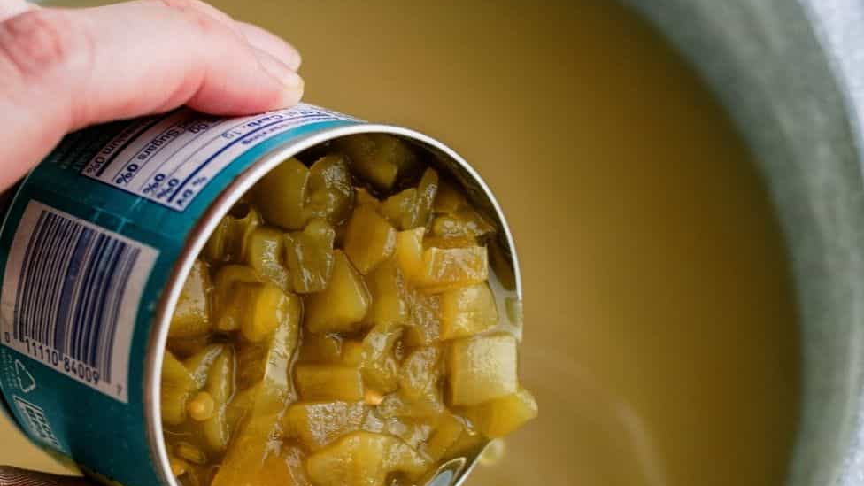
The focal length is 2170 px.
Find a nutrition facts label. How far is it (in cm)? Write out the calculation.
Position in the image: (189, 150)
Endpoints: (81, 175), (336, 111)
Apparent span = sqrt((336 - 81)**2 + (175 - 111)**2) = 263 px
True span ~ 4.0 cm
Distance = focal length * true span / apparent span = 2170 * 4.0 / 263 = 33.0 cm
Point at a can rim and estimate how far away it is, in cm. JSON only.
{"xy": [179, 282], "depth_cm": 31.0}
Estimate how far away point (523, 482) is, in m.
0.434
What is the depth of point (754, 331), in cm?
44.4
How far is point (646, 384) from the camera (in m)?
0.440
